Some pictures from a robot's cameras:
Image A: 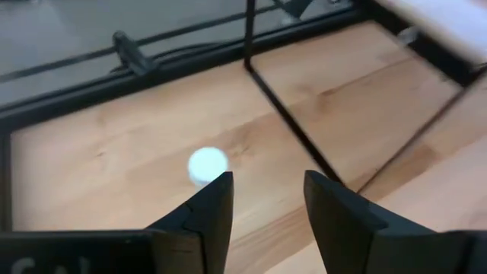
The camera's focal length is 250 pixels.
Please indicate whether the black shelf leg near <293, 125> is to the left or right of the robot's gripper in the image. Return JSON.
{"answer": "right"}
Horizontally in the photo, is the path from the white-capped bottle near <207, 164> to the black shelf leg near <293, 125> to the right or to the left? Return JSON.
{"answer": "right"}
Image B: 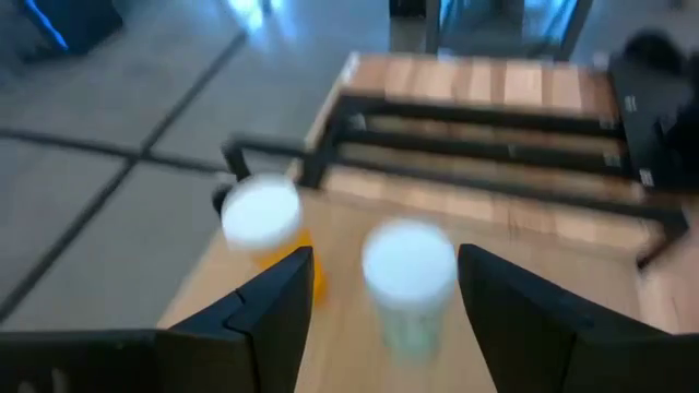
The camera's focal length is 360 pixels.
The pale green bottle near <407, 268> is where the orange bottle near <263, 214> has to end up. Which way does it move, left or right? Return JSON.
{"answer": "right"}
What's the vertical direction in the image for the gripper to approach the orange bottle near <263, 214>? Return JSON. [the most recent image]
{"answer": "up"}
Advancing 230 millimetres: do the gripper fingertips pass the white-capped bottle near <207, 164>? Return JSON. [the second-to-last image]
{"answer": true}
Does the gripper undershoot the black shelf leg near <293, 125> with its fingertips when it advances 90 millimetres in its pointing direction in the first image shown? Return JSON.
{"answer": true}
